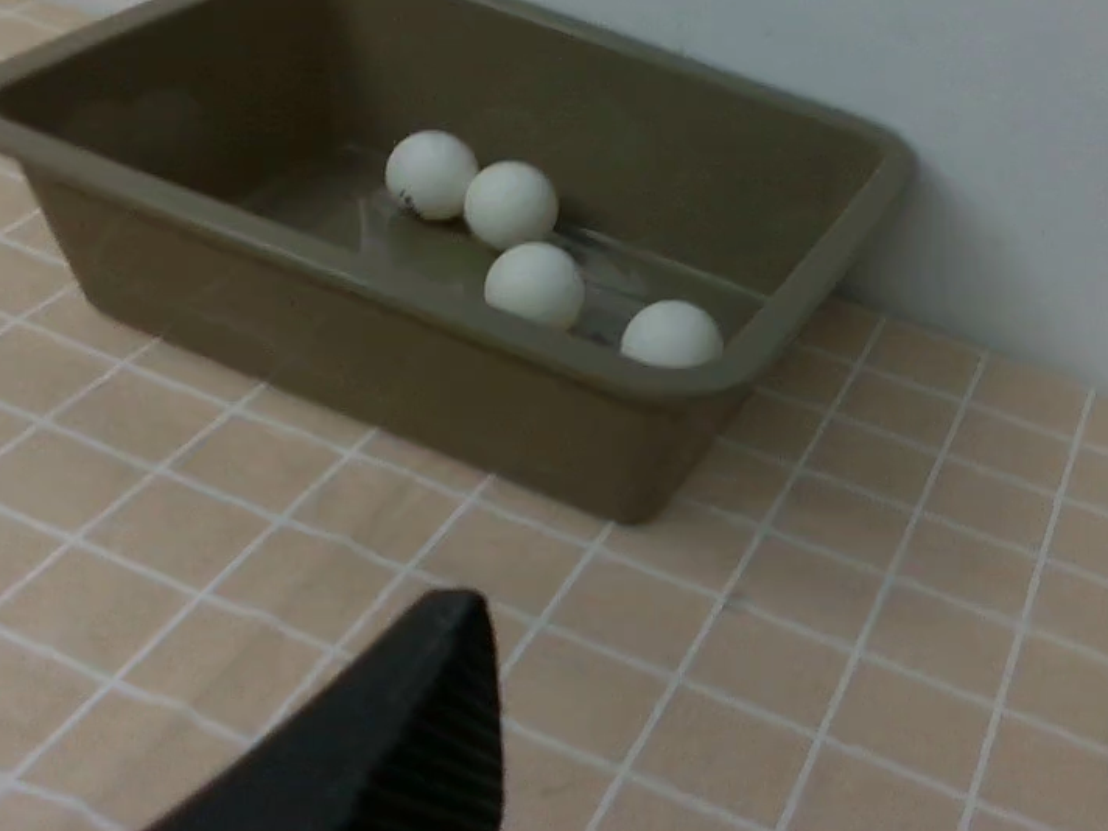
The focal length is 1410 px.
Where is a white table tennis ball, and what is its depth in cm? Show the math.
Position in the image: (545, 260)
Endpoints: (491, 266), (584, 297)
Apparent size = √((584 − 491)² + (297 − 266)²) = 98 px
Actual size ≈ 3.9 cm
Distance = focal length × actual size / apparent size = 1410 × 3.9 / 98 = 56.1 cm
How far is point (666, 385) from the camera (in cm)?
42.2
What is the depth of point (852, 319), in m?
0.634
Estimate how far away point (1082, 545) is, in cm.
53.2
